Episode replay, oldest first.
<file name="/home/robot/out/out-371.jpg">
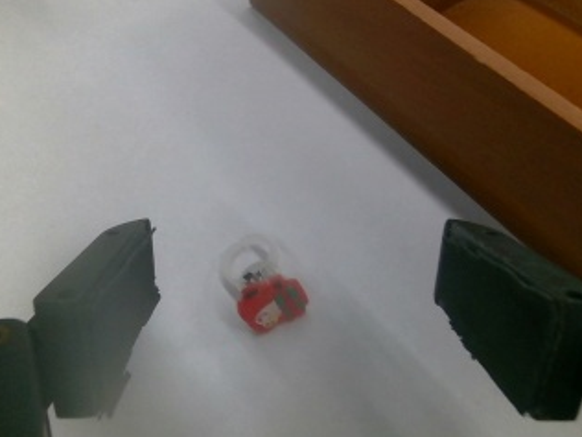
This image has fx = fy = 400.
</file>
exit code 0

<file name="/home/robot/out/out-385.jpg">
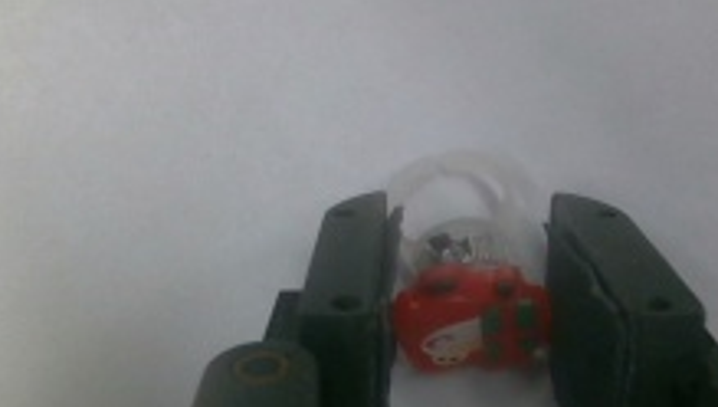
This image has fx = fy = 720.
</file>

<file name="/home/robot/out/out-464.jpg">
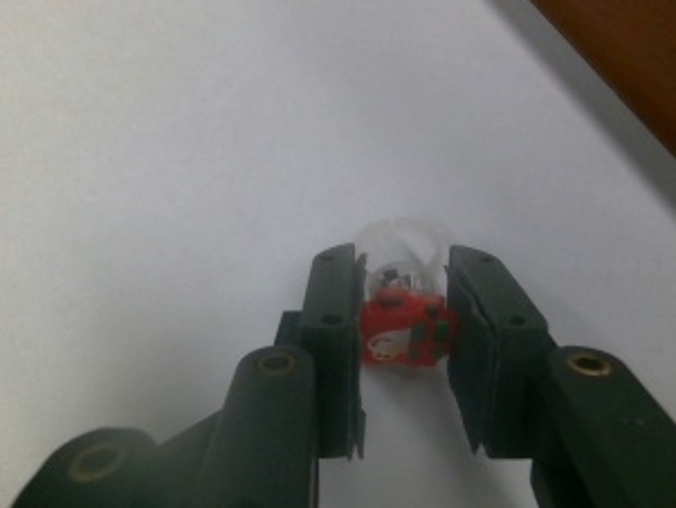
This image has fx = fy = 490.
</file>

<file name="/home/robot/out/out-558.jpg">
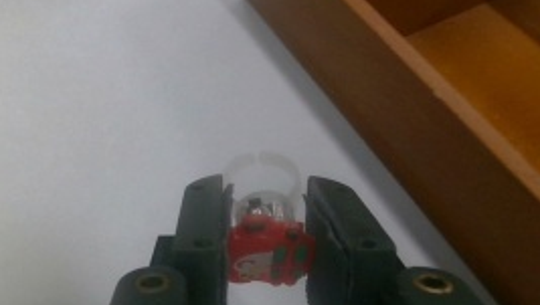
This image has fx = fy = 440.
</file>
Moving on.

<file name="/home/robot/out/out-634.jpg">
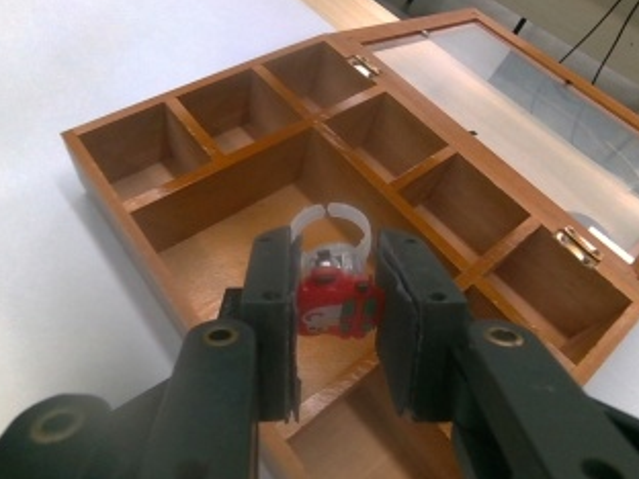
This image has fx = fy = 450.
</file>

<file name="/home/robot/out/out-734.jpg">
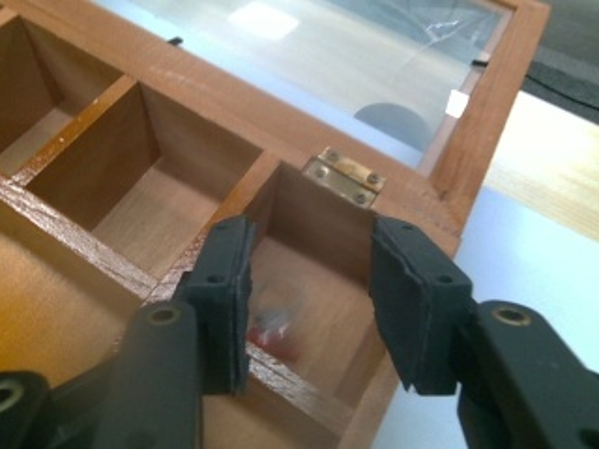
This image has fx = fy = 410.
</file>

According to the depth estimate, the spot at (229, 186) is 17 cm from the camera.
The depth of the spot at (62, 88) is 19 cm.
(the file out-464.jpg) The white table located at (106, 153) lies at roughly 14 cm from the camera.
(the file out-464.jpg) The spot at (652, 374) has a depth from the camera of 11 cm.
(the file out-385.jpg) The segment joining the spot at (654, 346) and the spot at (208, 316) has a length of 7 cm.
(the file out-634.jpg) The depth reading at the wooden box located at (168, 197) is 23 cm.
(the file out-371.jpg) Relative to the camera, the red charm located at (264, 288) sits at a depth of 12 cm.
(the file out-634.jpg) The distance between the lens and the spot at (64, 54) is 34 cm.
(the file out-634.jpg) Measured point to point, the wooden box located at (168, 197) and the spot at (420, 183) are 15 cm apart.
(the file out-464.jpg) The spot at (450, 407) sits 11 cm from the camera.
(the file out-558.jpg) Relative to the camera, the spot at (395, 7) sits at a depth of 21 cm.
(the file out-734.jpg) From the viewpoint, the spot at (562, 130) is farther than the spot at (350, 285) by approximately 9 cm.
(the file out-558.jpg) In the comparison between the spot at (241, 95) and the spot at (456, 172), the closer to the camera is the spot at (456, 172).
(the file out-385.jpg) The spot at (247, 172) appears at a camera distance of 12 cm.
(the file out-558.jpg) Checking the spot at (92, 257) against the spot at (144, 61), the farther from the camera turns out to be the spot at (144, 61).
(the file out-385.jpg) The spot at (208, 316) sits 11 cm from the camera.
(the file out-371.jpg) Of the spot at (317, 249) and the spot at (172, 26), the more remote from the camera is the spot at (172, 26).
